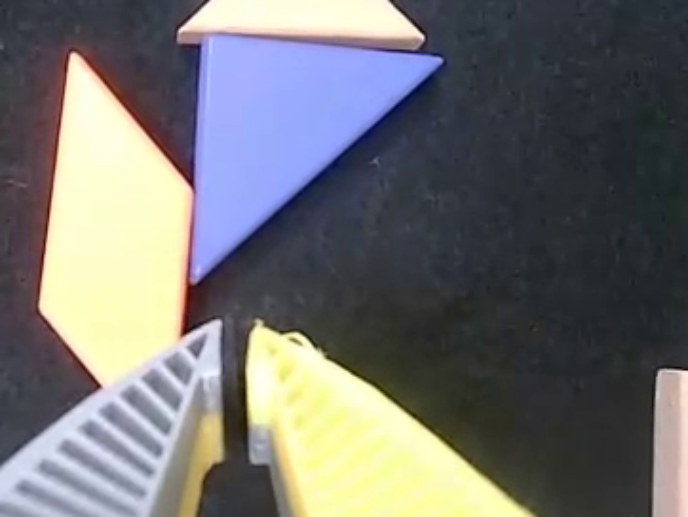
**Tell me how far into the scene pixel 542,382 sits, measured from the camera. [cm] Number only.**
17.6

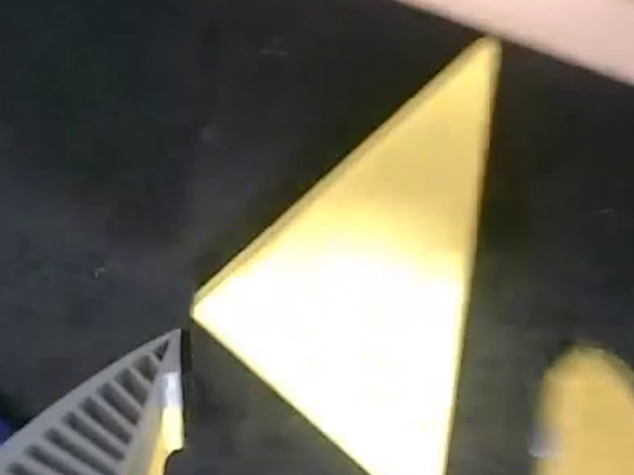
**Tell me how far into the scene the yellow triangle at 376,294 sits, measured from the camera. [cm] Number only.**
13.0

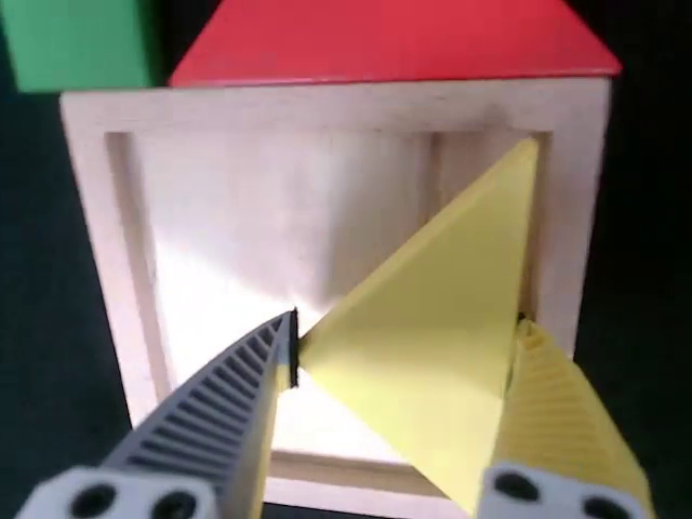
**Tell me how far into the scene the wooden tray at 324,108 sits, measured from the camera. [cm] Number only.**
11.3

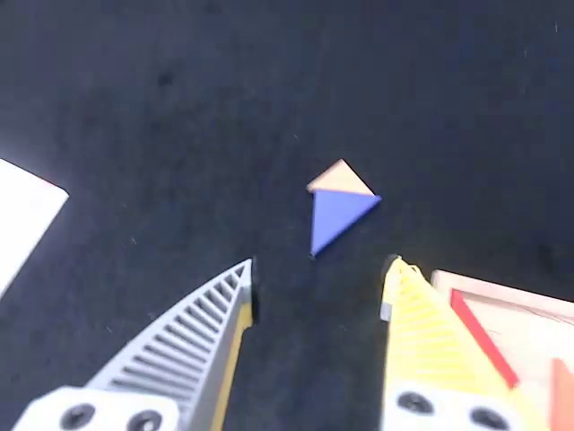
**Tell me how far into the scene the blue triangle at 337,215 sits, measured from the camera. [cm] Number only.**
29.3

